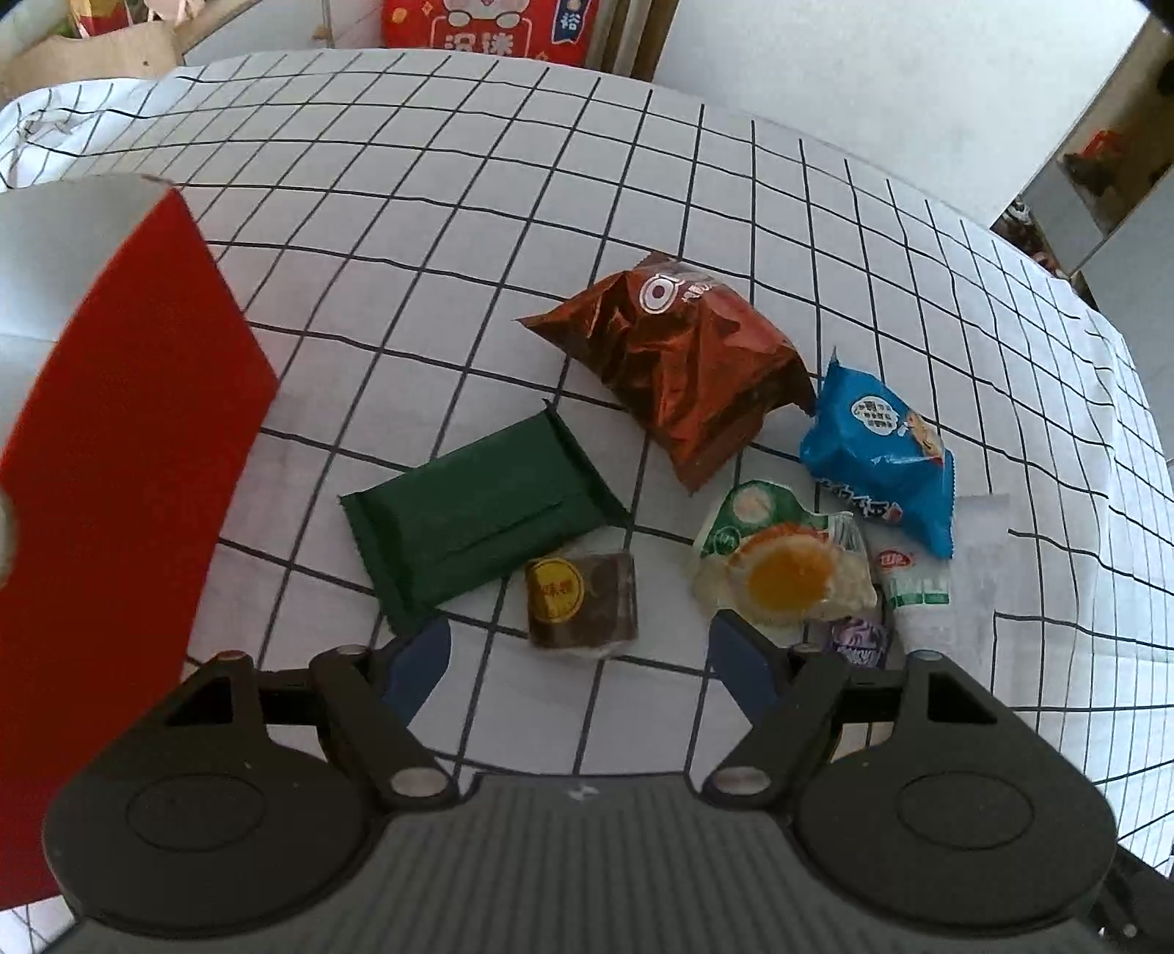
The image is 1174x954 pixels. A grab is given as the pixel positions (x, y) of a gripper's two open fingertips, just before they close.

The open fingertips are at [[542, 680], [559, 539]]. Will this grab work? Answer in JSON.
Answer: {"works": true}

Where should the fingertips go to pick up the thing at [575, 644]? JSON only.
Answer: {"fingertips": [[493, 613], [657, 610]]}

